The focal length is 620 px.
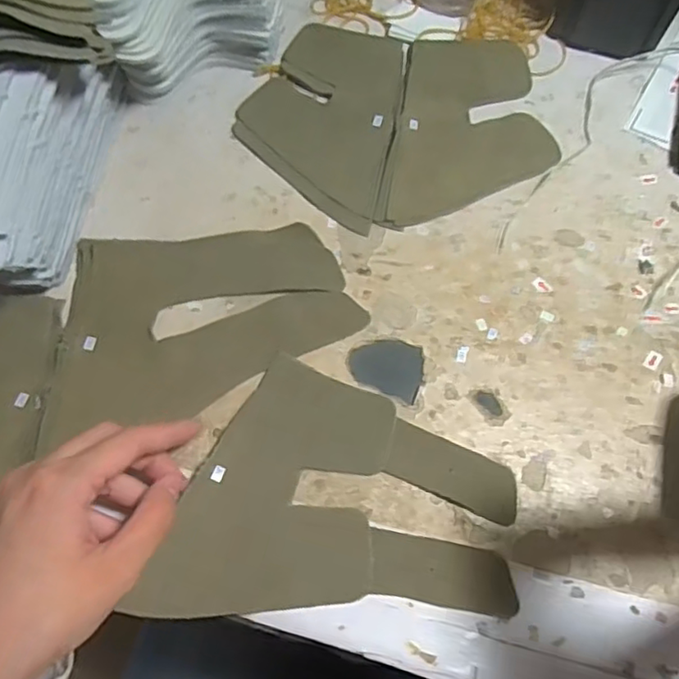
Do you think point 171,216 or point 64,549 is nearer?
point 64,549

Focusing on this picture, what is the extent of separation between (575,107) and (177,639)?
496mm

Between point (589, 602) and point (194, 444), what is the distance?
214 millimetres

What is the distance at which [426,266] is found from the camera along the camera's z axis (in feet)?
1.224

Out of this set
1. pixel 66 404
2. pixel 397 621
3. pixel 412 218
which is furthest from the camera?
pixel 412 218

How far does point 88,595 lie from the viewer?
0.803ft

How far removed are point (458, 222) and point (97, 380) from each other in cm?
23.5

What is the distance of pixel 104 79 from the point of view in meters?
0.377

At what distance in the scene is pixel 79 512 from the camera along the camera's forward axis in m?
0.251

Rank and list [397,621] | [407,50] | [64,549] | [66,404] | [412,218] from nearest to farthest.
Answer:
[64,549] → [397,621] → [66,404] → [412,218] → [407,50]

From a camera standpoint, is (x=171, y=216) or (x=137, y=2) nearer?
(x=137, y=2)

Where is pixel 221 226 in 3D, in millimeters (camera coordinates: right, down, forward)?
(-73, -70, 383)

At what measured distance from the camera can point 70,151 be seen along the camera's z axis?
1.150 feet

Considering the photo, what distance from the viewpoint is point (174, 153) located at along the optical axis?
409 millimetres

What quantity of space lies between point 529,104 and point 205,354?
276 mm

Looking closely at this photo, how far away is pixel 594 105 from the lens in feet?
1.385

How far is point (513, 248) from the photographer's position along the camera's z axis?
1.238 feet

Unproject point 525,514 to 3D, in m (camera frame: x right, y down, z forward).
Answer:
(0.095, 0.090, 0.315)

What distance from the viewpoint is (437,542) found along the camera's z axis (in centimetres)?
31.1

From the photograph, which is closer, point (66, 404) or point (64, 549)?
point (64, 549)

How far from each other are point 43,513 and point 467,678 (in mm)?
202

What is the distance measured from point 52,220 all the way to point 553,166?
306mm

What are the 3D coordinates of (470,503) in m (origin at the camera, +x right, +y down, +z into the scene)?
(0.067, 0.084, 0.316)
